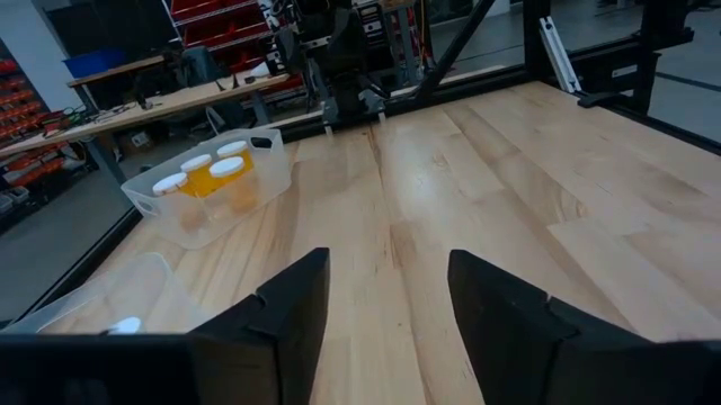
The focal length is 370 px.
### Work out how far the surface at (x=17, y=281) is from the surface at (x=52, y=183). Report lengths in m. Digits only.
1.72

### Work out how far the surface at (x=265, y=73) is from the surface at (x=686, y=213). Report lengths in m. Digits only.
2.13

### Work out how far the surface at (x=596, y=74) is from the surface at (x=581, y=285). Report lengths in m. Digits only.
0.58

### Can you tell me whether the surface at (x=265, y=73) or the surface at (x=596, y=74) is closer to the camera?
surface at (x=596, y=74)

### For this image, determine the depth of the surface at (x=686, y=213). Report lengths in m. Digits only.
0.30

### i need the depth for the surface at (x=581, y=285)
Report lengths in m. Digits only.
0.27

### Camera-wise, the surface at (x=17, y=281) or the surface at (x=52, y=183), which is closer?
surface at (x=17, y=281)

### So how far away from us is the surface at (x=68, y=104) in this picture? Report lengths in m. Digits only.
3.65

